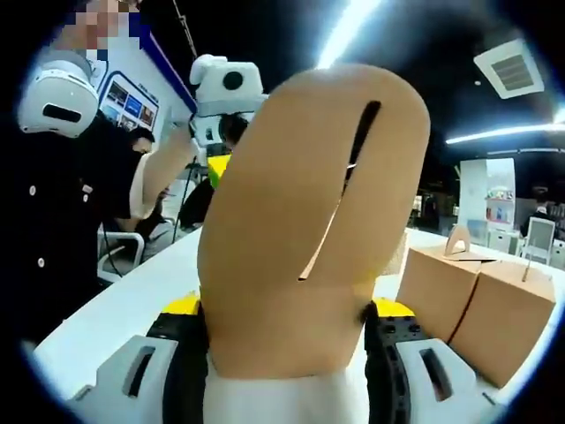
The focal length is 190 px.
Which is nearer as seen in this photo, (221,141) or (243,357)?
(243,357)

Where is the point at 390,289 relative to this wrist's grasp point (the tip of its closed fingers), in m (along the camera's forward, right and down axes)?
(0.116, 0.152, 0.064)

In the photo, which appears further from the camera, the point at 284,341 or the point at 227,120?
the point at 227,120

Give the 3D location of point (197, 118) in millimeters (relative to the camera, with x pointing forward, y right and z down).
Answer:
(175, -102, -108)

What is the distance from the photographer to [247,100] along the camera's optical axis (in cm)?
17.8

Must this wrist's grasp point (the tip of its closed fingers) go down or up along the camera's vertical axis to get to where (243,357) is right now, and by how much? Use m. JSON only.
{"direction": "down", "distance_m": 0.022}

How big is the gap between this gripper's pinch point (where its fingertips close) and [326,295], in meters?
0.06

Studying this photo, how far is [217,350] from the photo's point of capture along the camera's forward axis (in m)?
0.08

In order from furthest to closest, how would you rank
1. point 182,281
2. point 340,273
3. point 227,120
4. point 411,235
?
1. point 411,235
2. point 182,281
3. point 227,120
4. point 340,273

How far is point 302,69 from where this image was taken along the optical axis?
214.8 cm

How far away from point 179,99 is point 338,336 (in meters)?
3.32

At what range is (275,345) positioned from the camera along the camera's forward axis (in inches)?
2.96

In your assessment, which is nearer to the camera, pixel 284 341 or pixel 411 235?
pixel 284 341

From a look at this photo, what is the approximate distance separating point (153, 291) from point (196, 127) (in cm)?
20.6

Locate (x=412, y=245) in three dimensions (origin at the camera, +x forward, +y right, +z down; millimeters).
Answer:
(555, 454, 115)

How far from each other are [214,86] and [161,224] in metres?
1.01

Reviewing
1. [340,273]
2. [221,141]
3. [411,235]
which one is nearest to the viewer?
[340,273]

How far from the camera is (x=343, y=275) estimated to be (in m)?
0.07

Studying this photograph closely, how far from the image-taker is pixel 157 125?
177.4 cm

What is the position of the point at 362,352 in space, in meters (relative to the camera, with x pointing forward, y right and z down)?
(0.119, 0.066, 0.122)

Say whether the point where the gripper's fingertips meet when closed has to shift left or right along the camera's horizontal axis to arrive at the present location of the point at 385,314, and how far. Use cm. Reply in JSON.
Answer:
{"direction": "right", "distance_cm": 4.2}

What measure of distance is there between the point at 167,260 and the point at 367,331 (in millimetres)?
334

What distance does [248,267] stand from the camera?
6.7cm

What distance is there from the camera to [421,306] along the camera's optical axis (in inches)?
5.61

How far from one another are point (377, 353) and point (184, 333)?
8.5cm

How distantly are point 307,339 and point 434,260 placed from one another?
15.3cm

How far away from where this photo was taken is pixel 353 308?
8.1cm
